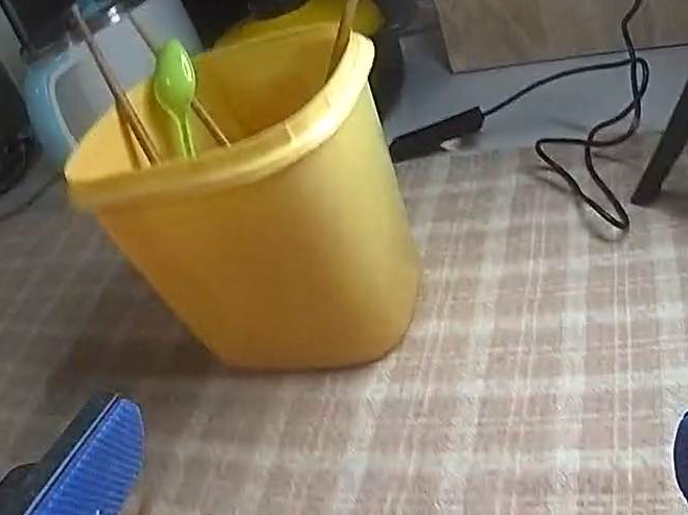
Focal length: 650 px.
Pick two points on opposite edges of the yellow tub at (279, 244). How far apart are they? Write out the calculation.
True span ≈ 17.3 cm
Opposite edges: (206, 53), (274, 369)
Span in the image = √((274 - 206)² + (369 - 53)²) = 323 px
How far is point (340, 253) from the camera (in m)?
0.28
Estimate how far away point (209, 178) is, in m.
0.23
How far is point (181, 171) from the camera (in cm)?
23.7
